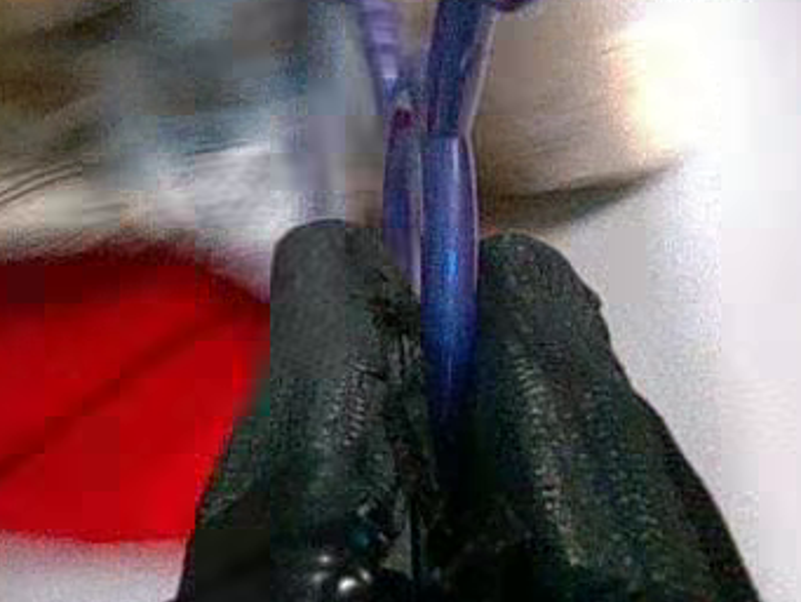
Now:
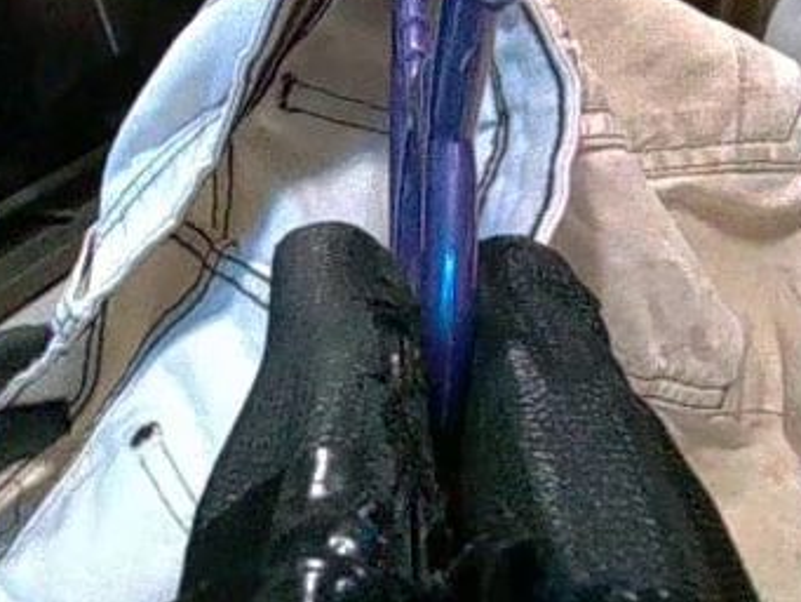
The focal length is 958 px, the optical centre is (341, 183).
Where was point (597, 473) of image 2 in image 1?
on the gripper
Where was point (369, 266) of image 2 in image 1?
on the gripper
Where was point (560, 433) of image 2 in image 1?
on the gripper
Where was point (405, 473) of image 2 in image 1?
on the gripper
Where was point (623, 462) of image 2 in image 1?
on the gripper
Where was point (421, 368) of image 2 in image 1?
on the gripper
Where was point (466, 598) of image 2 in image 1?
on the gripper
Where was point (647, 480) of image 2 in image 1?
on the gripper
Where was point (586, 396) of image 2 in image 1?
on the gripper
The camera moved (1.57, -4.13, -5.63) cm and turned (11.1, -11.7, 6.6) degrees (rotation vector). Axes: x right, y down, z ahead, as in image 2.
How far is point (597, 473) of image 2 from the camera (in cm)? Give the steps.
Same point in image 1: it moves with the camera, so can't triangulate
Depth ≈ 6.1 cm
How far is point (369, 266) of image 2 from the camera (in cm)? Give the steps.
Same point in image 1: it moves with the camera, so can't triangulate
Depth ≈ 8.2 cm
